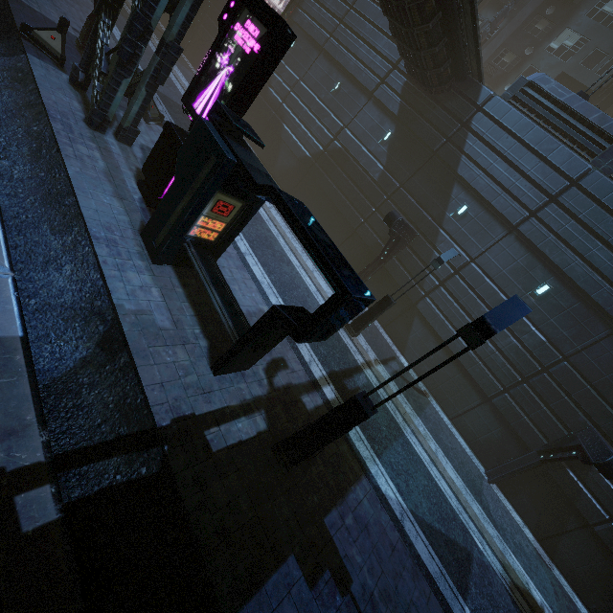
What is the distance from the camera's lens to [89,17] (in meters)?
13.0

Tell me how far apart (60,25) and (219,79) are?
838cm

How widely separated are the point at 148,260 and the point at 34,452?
4880mm

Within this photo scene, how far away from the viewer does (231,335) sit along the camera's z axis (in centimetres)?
695

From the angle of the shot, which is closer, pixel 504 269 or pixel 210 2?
pixel 504 269

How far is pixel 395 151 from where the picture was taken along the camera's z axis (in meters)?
18.4

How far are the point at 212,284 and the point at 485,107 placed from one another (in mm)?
17078

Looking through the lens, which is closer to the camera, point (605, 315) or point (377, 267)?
point (605, 315)

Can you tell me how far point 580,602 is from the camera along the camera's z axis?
13.1 m

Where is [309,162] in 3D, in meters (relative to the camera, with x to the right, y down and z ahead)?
(0.23, -10.09, 21.45)

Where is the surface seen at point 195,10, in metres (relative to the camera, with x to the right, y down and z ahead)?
(-3.24, -8.67, 8.97)

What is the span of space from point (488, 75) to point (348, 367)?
3228 cm

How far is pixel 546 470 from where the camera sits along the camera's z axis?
13.9m

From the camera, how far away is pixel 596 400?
42.7ft

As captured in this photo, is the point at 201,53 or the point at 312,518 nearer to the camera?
the point at 312,518

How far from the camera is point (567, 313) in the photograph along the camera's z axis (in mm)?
13789

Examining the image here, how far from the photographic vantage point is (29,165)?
26.6ft

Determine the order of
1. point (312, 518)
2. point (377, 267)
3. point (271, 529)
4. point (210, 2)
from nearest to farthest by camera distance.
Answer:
1. point (271, 529)
2. point (312, 518)
3. point (377, 267)
4. point (210, 2)

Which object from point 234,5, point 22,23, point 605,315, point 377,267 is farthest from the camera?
point 377,267

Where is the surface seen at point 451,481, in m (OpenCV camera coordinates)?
(5.60, 6.75, 11.84)

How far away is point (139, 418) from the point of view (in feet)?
18.1

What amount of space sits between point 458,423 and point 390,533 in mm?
10130

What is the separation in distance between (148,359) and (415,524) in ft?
27.6
